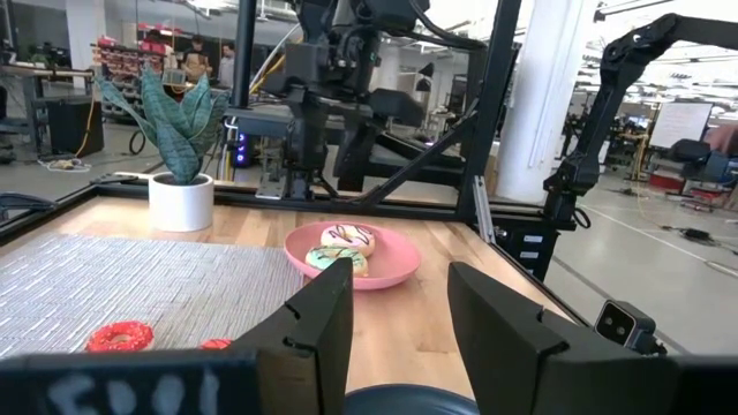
What is the vertical displacement of the black plate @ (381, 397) from the gripper axis in the gripper frame? Roughly is fine. Say it as you would aloud.
Answer:
Seven inches down.
Where does the pink-frosted donut @ (341, 235) sit, left or right, with respect to the gripper?
Answer:
Left.
Please say whether the red donut @ (123, 336) lies to the right of the robot's hand. Return a boolean.
Answer:
False
How far past the fingertips, in the pointing direction, is the pink-frosted donut @ (341, 235)? Roughly is fine. Say it as you would aloud.
Answer:
Sixteen inches.
Looking through the gripper camera, what's the vertical distance between the gripper's aim line and the red donut @ (123, 336)? Roughly is fine. Say it as you would aloud.
Answer:
Six inches down.
Would the gripper still be short of the black plate after advancing 4 inches in the direction it points? Return a boolean.
Answer:
True
